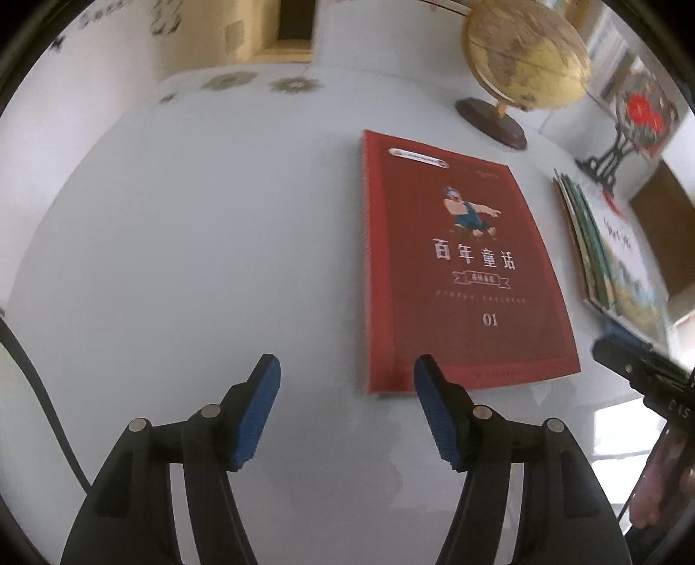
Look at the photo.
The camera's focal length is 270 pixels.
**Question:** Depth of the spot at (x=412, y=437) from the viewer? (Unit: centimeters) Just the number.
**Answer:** 12.9

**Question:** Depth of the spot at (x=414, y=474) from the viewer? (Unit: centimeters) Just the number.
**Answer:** 11.9

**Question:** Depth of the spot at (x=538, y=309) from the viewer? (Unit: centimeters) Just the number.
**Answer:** 15.8

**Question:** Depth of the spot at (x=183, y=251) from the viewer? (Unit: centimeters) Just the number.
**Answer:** 15.8

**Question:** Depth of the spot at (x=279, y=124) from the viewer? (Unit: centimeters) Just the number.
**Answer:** 23.5

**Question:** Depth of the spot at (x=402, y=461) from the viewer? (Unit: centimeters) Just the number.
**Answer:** 12.2

